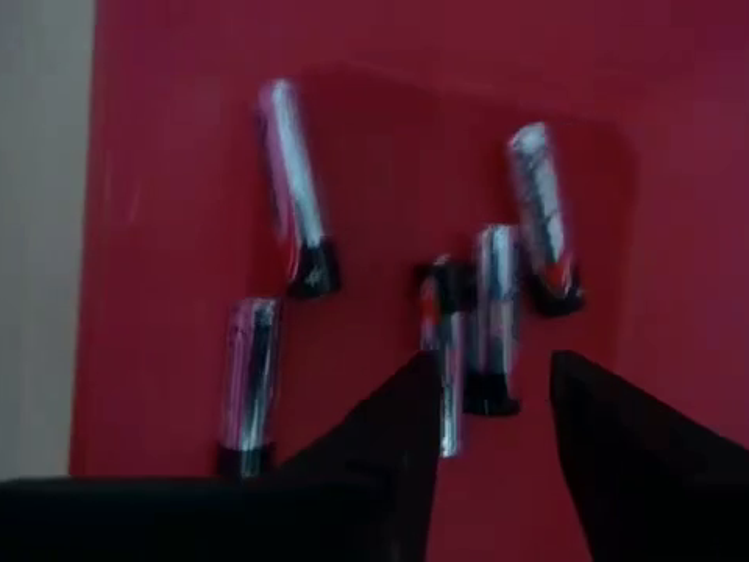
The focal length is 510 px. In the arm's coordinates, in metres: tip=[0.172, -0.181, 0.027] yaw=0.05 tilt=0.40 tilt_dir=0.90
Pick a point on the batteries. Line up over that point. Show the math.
Batteries: at (482, 313)
Where the gripper would land: (461, 353)
Gap right in the image ≈ 0.006 m
Gap up in the image ≈ 0.011 m
Image right, in the arm's axes = (cos(yaw), sin(yaw)) = (cos(0.05), sin(0.05)) = (0.999, 0.050)
Image up, in the arm's axes = (-sin(yaw), cos(yaw)) = (-0.050, 0.999)
Move = gap right × image right + gap up × image up = 0.006 × (0.999, 0.050) + 0.011 × (-0.050, 0.999) = (0.005, 0.011) m
Goal = tip + move = (0.172, -0.181) + (0.005, 0.011) = (0.177, -0.170) m
Length of the move = √(0.005² + 0.011²) = 0.012 m
Already lined up (within 0.02 m)? 0.012 < 0.02, so yes
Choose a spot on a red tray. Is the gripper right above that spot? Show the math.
Red tray: at (726, 281)
Where the gripper would land: (461, 353)
Gap right in the image ≈ 0.085 m
Gap up in the image ≈ 0.018 m
Image right, in the arm's axes = (cos(yaw), sin(yaw)) = (cos(0.05), sin(0.05)) = (0.999, 0.050)
Image up, in the arm's axes = (-sin(yaw), cos(yaw)) = (-0.050, 0.999)
Move = gap right × image right + gap up × image up = 0.085 × (0.999, 0.050) + 0.018 × (-0.050, 0.999) = (0.084, 0.022) m
Goal = tip + move = (0.172, -0.181) + (0.084, 0.022) = (0.256, -0.159) m
Length of the move = √(0.084² + 0.022²) = 0.087 m
Lined up (within 0.02 m)? 0.087 ≥ 0.02, so no
